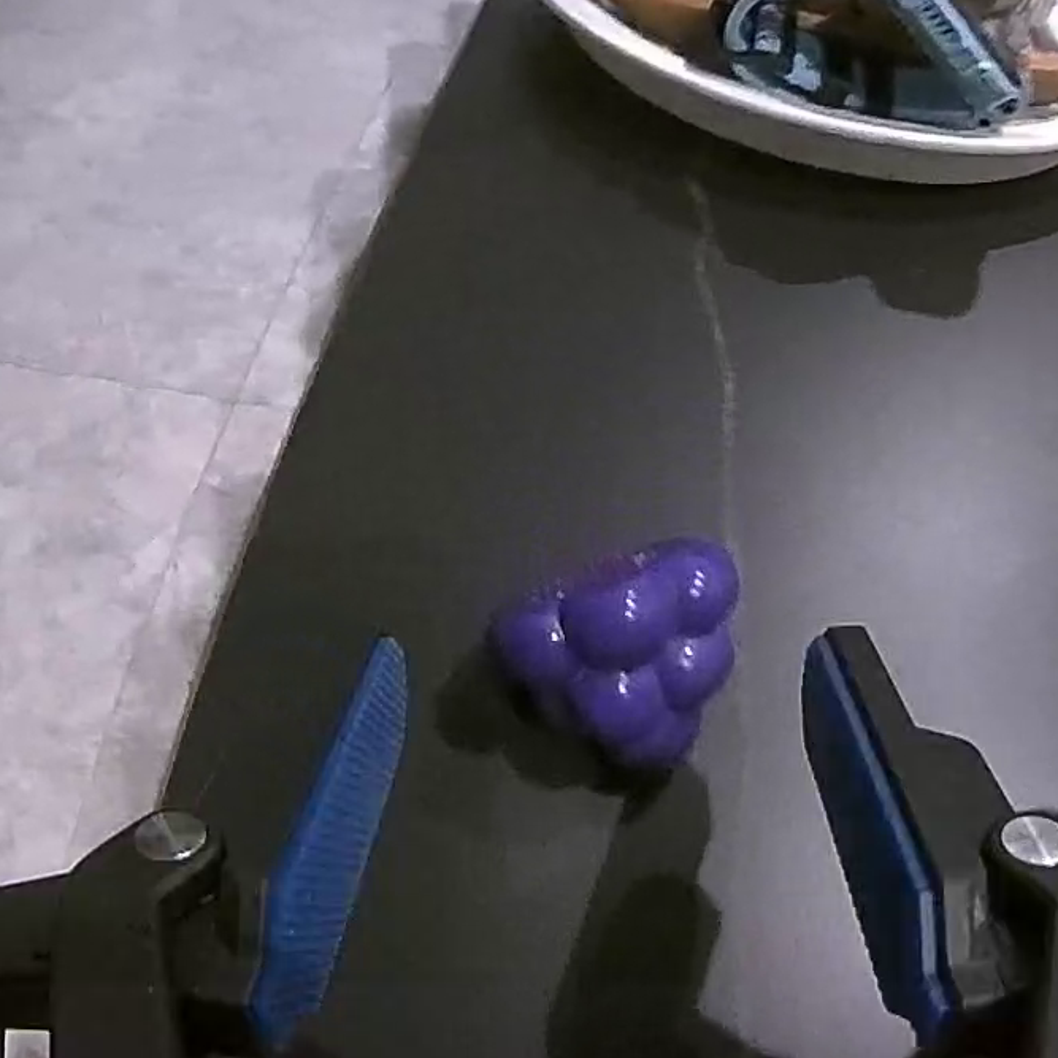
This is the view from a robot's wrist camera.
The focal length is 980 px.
(1) How broad is the purple toy at (619, 652)?
A: 1.2 in
B: 2.5 in
Solution: A
(2) Which object has the greater depth, the purple toy at (619, 652) or the white plate?
A: the purple toy
B: the white plate
Solution: B
(3) Find the real distance, not the image one, between the purple toy at (619, 652) and the white plate at (849, 143).
A: 5.7 in
B: 3.9 in
Solution: A
